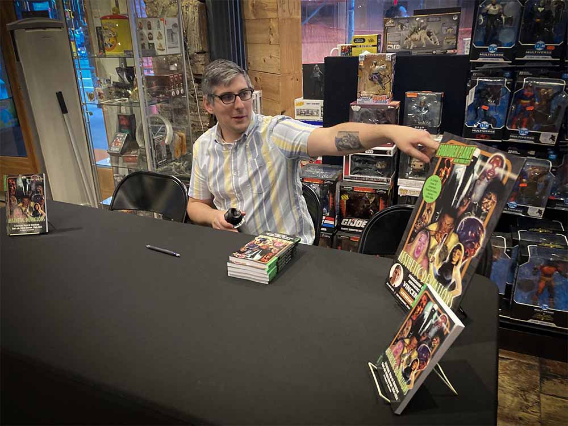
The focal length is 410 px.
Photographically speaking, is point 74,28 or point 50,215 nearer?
point 50,215

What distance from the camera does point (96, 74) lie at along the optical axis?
11.6 feet

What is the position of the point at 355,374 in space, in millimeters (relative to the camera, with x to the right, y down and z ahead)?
(148, 332, 853)

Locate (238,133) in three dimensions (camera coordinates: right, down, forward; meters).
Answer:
(-0.21, -0.36, 1.86)

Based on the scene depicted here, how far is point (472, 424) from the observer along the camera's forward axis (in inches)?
28.9

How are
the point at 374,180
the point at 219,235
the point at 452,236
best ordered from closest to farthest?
the point at 452,236
the point at 219,235
the point at 374,180

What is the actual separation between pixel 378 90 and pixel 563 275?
1461 millimetres

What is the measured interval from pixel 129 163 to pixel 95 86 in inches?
28.1

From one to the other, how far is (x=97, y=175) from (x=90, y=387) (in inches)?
138

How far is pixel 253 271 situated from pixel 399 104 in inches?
72.2

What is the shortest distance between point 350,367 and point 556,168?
6.18 feet

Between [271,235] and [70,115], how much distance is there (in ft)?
11.6

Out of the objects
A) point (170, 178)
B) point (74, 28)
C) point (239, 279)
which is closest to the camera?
point (239, 279)

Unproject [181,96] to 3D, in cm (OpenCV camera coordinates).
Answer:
(-90, -103, 365)

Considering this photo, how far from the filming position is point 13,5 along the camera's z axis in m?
4.23

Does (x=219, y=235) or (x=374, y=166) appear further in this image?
(x=374, y=166)

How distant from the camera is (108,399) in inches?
33.3

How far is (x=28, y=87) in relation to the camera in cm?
374

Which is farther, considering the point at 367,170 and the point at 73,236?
the point at 367,170

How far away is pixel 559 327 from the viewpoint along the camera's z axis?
87.7 inches

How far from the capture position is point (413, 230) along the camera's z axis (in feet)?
3.49

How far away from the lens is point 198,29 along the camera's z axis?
3.74 m

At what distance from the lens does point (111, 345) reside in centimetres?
97
